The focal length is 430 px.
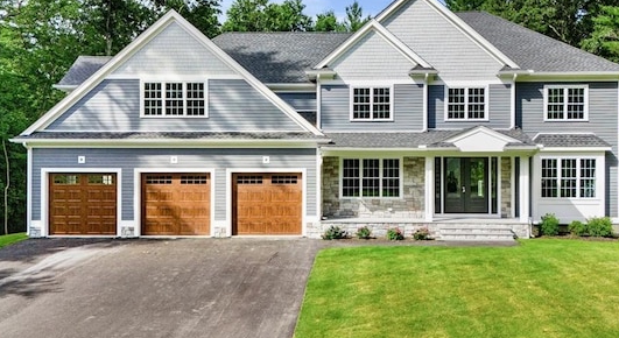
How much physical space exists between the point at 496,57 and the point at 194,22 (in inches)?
1085

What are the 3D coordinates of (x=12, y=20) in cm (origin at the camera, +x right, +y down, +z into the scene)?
(-1993, -1000, 3029)

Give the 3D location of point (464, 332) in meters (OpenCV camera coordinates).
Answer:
(2.52, 2.65, 6.95)

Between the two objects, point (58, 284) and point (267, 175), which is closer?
point (58, 284)

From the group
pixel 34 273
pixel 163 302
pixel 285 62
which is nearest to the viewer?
pixel 163 302

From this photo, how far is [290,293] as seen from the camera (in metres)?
9.45

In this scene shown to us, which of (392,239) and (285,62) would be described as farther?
(285,62)

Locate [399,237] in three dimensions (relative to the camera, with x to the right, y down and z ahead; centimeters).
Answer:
(299, 226, 1431)

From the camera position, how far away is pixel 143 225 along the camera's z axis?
50.4ft

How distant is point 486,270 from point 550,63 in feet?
32.9

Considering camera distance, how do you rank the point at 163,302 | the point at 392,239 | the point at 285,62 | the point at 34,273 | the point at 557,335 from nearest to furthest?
the point at 557,335 < the point at 163,302 < the point at 34,273 < the point at 392,239 < the point at 285,62

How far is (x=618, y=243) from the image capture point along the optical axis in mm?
13871

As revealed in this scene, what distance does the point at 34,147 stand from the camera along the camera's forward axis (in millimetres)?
15383

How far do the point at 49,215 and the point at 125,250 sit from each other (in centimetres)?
391

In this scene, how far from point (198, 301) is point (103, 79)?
987 cm

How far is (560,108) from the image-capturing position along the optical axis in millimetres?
16076

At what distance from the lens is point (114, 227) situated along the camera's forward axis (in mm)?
15400

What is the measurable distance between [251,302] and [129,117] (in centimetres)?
955

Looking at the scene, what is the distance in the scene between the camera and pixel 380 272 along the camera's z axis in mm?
10393

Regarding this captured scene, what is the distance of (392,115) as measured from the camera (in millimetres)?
16161

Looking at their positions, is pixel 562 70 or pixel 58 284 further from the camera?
pixel 562 70

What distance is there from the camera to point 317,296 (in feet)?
29.6

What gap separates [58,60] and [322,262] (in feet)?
91.2
